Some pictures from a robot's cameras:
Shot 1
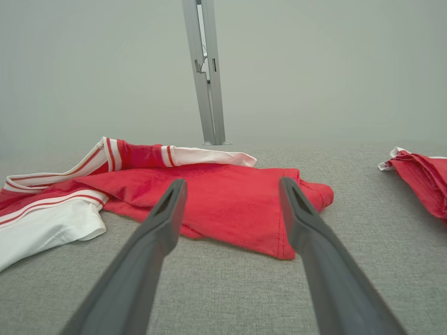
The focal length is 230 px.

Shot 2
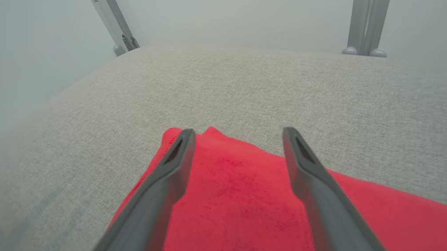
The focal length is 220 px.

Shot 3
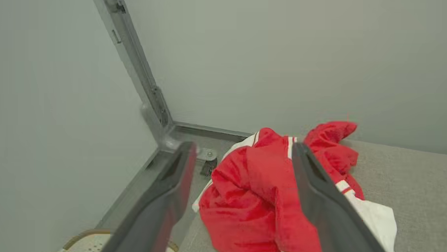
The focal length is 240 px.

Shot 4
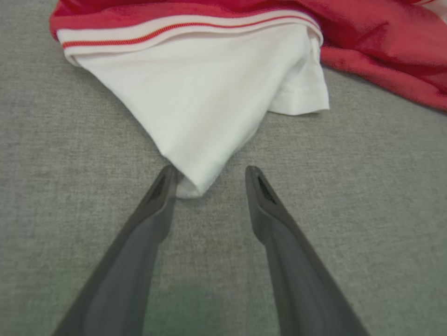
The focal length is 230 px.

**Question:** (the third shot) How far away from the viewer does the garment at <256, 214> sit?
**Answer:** 26.7 centimetres

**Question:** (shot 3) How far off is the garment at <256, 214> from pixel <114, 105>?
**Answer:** 53.9 centimetres

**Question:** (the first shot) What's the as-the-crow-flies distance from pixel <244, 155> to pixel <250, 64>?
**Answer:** 43.5 centimetres

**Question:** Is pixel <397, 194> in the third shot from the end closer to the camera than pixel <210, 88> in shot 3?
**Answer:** yes

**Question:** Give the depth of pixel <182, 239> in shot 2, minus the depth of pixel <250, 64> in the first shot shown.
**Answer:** -51.4 centimetres

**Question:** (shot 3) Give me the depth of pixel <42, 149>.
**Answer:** 51.2 centimetres

